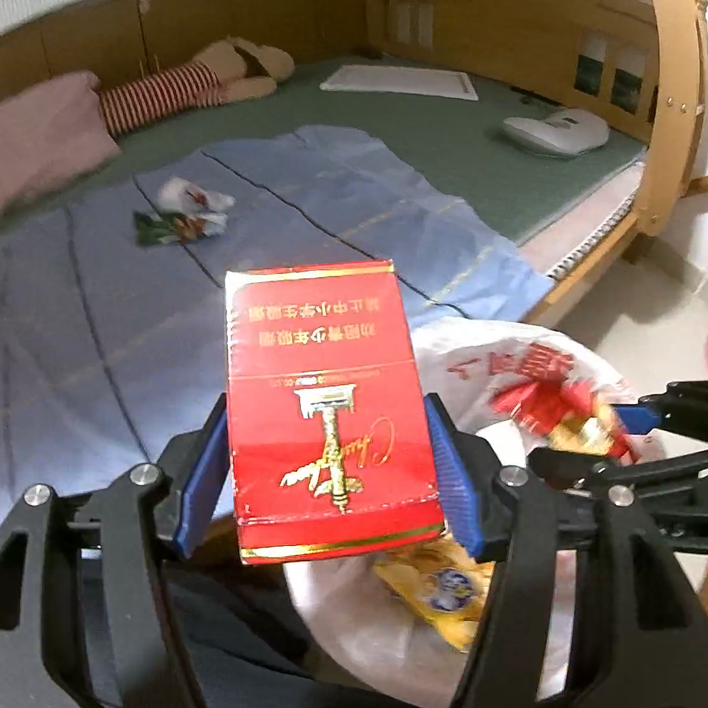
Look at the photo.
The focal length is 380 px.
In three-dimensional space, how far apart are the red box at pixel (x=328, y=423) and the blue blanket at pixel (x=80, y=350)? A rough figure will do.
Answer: 40 cm
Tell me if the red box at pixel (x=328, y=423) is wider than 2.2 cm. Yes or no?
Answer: yes
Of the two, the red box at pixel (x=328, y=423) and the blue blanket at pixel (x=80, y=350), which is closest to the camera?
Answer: the red box
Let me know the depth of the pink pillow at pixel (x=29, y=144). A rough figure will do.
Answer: 69 cm
